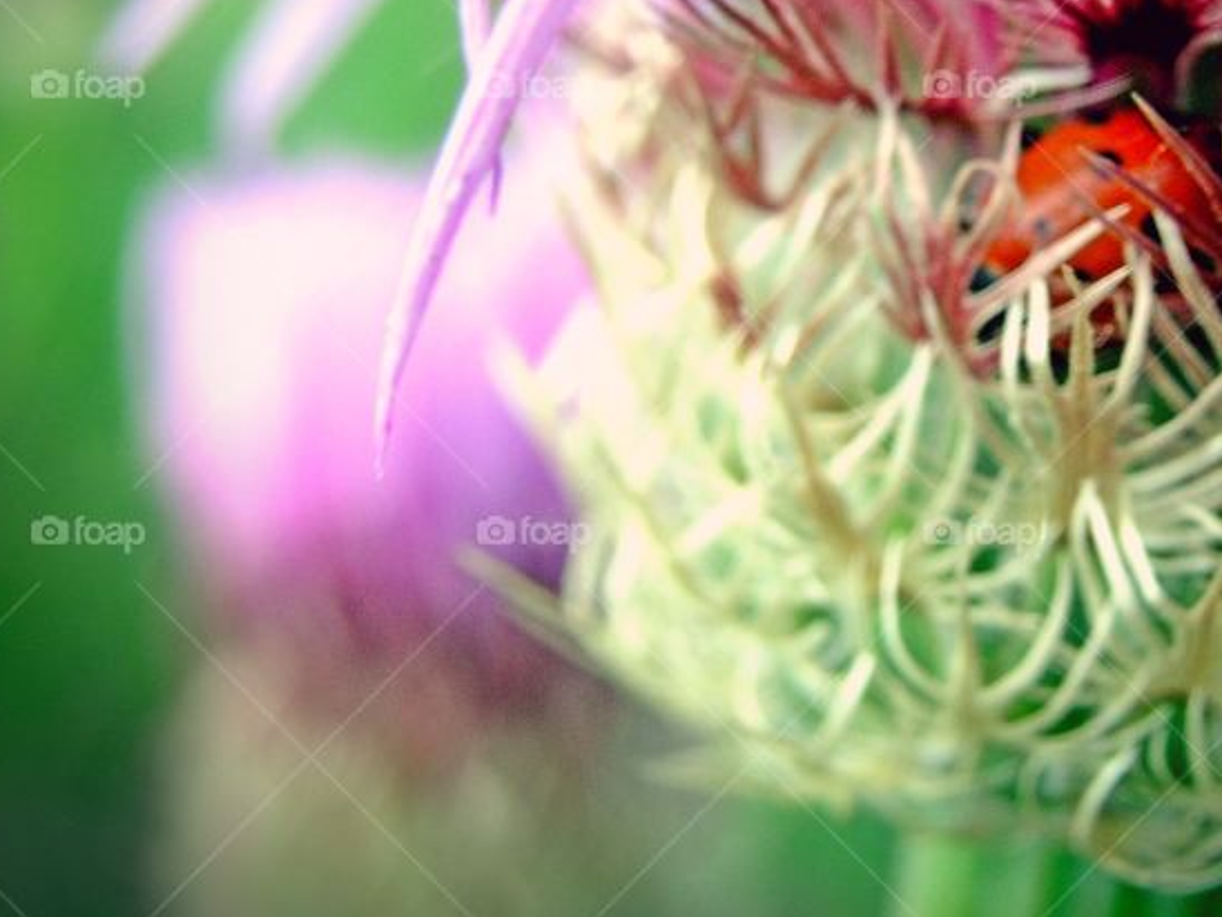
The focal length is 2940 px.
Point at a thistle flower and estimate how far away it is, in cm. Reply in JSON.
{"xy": [308, 462], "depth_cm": 9.1}
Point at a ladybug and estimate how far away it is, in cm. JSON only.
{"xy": [1098, 190], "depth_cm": 8.3}
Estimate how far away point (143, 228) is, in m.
0.092
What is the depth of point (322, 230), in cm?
9.2
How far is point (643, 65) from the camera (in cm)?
8.5
